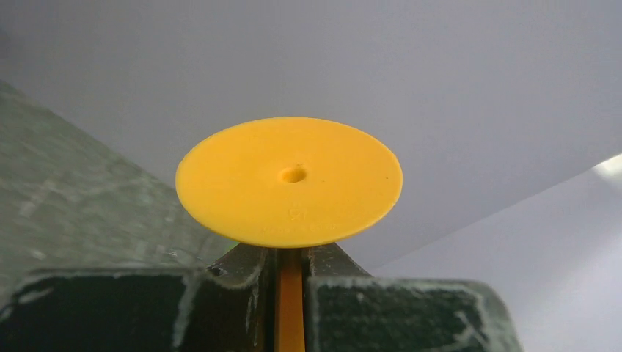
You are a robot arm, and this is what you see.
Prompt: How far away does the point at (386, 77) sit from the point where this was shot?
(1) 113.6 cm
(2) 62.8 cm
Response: 2

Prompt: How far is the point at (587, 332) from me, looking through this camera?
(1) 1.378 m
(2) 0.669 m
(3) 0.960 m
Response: 2

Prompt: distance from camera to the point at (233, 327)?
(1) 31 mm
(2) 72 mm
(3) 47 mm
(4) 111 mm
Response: 3

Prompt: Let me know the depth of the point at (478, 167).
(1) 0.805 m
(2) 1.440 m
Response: 1

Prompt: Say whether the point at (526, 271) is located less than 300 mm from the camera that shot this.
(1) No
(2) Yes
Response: 1

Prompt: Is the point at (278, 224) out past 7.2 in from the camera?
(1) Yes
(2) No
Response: 2

